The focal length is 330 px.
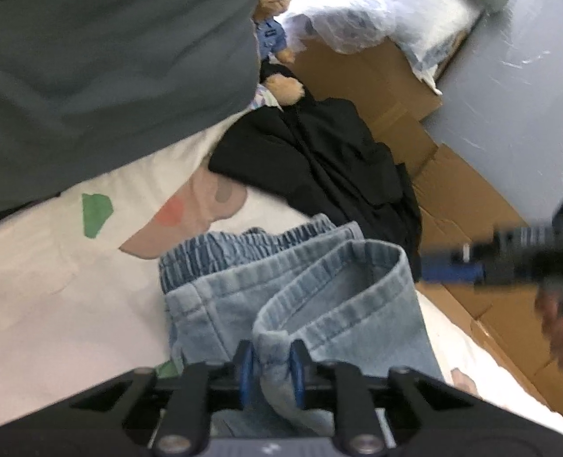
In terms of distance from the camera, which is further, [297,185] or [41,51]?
[297,185]

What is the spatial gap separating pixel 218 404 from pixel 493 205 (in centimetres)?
62.2

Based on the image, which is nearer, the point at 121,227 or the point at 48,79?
the point at 48,79

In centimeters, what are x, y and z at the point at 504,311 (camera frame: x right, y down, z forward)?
(46.6, 15.9, 55.0)

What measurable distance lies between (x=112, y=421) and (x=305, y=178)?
378 millimetres

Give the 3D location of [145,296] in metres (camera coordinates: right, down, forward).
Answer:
(-0.116, 0.056, 0.259)

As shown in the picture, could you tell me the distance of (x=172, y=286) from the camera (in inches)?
9.13

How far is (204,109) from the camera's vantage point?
35.7 cm

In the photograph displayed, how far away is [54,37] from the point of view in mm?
178

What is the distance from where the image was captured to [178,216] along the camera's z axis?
0.33m

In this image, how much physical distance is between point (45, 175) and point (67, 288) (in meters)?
0.11

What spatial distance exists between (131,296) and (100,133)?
0.528 ft

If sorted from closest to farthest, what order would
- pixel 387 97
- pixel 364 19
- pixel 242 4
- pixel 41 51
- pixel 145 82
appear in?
1. pixel 41 51
2. pixel 145 82
3. pixel 242 4
4. pixel 364 19
5. pixel 387 97

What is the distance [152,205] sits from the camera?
12.83 inches

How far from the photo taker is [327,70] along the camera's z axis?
0.59m

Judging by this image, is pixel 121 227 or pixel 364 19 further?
pixel 364 19

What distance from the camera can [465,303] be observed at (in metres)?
0.60

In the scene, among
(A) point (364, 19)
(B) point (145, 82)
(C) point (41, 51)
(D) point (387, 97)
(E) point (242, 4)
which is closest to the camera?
(C) point (41, 51)

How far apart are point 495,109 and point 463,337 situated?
1.432ft

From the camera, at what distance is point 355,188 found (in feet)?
1.57

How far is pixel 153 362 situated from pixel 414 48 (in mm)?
590

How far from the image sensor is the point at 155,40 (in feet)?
0.86

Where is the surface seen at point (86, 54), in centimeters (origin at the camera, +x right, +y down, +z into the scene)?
(-16.3, -15.4, 21.5)
